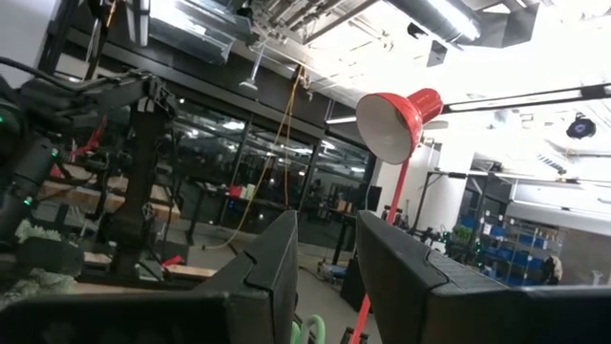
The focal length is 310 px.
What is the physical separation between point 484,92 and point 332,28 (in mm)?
1914

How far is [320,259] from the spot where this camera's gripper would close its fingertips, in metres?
5.205

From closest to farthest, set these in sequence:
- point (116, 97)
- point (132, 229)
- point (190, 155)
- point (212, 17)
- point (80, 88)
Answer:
point (80, 88) → point (116, 97) → point (132, 229) → point (212, 17) → point (190, 155)

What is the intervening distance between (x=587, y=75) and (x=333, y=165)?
3.319 meters

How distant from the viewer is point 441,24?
2.392 m

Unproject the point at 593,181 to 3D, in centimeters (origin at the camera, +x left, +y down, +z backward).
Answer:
(-406.3, 16.2, -433.9)

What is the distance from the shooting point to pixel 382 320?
0.084 metres

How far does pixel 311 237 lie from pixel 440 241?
2.129 meters

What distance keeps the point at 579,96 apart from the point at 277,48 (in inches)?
130.24

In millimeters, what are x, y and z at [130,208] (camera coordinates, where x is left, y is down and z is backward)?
(359, 81, -640)

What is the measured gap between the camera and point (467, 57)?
278.9cm

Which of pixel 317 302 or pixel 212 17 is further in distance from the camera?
pixel 212 17

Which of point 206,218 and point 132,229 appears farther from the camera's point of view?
point 206,218

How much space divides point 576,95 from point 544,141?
1.973m

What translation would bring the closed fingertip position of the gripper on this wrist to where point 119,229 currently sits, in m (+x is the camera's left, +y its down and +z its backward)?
(0.393, 0.106, -0.532)

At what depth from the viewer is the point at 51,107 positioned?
0.350m

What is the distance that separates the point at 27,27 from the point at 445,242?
15.632 ft

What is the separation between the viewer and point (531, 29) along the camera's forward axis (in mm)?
2328

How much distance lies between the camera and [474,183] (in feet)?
15.878

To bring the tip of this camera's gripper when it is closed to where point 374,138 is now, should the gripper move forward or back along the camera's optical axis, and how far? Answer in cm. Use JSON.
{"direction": "forward", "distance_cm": 44.7}

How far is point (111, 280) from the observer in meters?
0.643

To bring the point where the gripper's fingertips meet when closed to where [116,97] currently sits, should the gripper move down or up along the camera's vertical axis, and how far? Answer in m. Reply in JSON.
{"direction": "up", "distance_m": 0.122}

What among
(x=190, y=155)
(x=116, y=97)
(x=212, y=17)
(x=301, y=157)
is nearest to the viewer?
(x=116, y=97)

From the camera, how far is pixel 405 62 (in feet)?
12.259

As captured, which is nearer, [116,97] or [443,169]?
[116,97]

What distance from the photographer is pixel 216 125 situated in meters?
4.718

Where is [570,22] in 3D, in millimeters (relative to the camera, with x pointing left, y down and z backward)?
(-2073, -1144, -2407)
